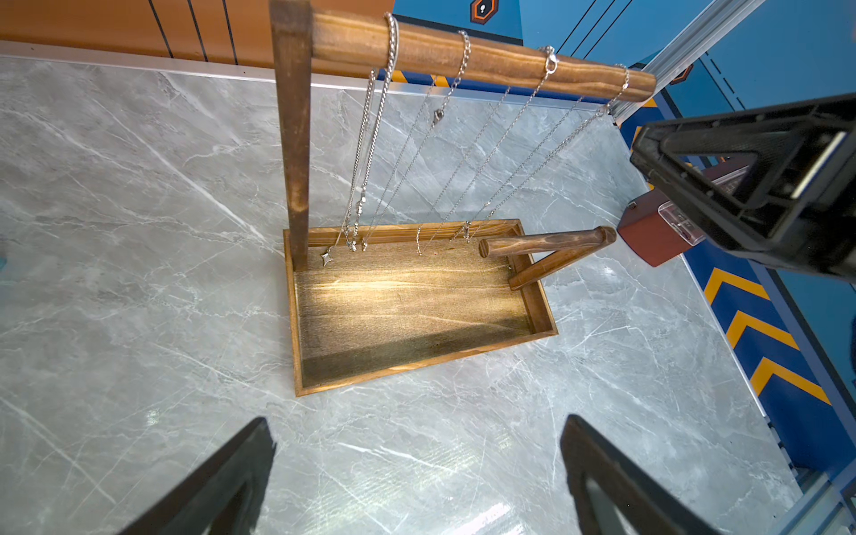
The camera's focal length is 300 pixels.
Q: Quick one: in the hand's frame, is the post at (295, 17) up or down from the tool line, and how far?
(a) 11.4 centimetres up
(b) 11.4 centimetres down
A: (a)
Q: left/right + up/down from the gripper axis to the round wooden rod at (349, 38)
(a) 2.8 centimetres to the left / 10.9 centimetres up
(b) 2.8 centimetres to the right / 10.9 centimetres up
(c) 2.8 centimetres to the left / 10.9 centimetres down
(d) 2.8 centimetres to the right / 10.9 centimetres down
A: (a)
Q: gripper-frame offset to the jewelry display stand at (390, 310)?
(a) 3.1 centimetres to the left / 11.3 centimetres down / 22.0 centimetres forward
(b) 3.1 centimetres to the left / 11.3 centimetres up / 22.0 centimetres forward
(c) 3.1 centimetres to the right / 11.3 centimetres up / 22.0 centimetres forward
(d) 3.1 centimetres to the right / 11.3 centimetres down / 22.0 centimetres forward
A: (a)
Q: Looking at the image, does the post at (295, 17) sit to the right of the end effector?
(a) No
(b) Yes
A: (a)
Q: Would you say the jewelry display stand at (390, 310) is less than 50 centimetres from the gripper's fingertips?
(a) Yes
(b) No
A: (a)
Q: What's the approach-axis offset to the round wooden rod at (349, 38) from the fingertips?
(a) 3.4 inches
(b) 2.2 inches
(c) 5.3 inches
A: (a)
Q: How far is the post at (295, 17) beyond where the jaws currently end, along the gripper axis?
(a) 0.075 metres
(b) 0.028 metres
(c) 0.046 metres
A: (a)
